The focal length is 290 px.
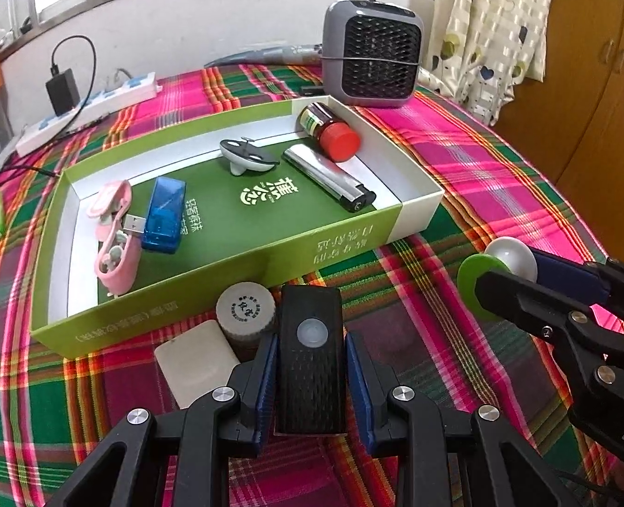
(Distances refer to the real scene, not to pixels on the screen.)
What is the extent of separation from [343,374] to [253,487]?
6.4 centimetres

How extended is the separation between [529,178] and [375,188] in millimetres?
216

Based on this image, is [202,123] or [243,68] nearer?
[202,123]

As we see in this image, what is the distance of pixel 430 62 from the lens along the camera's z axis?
54.5cm

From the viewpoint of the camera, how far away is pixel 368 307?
0.146m

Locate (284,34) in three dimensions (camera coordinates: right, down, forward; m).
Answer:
(-0.059, -0.495, 0.505)

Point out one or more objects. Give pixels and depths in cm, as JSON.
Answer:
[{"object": "power strip", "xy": [87, 110], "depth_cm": 27.3}, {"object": "lighter", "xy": [328, 177], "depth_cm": 19.2}, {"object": "pink case", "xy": [112, 232], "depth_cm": 13.9}, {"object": "red-capped bottle", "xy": [328, 133], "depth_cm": 20.3}, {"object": "round grey cap", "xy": [245, 309], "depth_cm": 11.9}, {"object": "grey heater", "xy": [373, 61], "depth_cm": 25.0}]

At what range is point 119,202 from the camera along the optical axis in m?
0.166

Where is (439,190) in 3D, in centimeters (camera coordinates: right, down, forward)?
(7.7, -3.9, 15.9)

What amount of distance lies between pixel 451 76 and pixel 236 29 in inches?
19.19

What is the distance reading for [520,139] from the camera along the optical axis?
0.751m

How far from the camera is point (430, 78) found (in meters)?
0.468

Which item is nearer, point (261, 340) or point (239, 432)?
point (239, 432)

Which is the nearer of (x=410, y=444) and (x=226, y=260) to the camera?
(x=410, y=444)

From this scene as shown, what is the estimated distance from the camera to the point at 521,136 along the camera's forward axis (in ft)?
2.435

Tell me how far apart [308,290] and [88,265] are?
145 millimetres

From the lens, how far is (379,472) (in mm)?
94

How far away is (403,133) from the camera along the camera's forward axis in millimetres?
266
